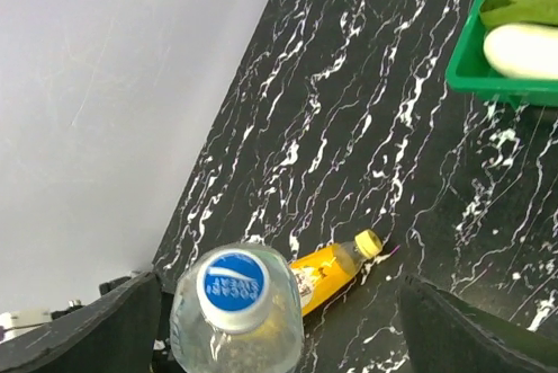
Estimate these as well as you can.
How far sideways must you move the gripper to be aligned with the orange juice bottle at pixel [329, 268]? Tell me briefly. -> Roughly 5.1 cm to the right for the orange juice bottle at pixel [329, 268].
Along the gripper's pointing direction, how far is the fingertip plane from the orange juice bottle at pixel [329, 268]? Tell me briefly. -> About 21.0 cm.
